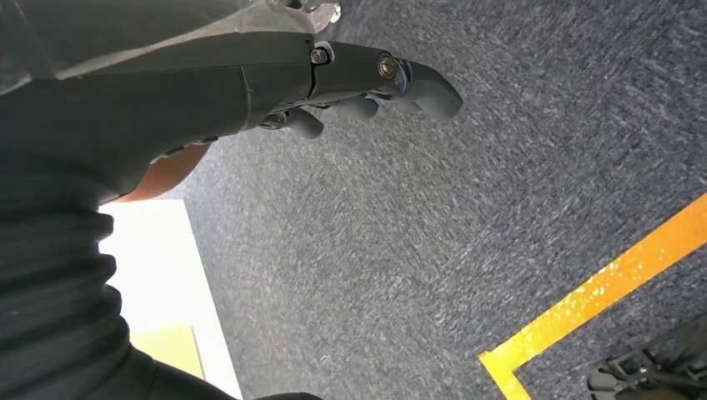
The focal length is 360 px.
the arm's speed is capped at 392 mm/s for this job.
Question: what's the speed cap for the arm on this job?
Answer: the arm's speed is capped at 392 mm/s.

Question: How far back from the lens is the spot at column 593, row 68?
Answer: 21.1 inches.

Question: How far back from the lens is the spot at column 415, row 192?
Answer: 30.5 inches.

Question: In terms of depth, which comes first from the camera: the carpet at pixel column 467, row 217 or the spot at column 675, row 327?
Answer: The spot at column 675, row 327.

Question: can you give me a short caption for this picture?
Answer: a dark robotic hand reaches out above a grey floor.

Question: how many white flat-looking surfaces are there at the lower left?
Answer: just one

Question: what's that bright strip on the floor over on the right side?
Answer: a yellow-orange line of tape

